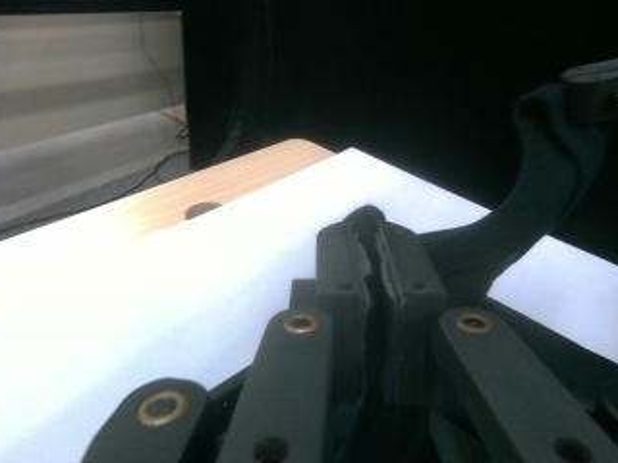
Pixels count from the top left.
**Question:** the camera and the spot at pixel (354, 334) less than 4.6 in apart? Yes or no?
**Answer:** Yes.

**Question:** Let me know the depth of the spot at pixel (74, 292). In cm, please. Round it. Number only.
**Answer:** 33

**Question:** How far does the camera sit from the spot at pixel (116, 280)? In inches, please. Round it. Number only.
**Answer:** 14

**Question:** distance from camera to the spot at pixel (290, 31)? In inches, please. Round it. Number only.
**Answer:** 53

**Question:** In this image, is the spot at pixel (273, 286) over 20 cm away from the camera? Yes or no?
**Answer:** Yes.

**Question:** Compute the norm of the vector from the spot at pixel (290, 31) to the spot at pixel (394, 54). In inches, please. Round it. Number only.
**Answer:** 15

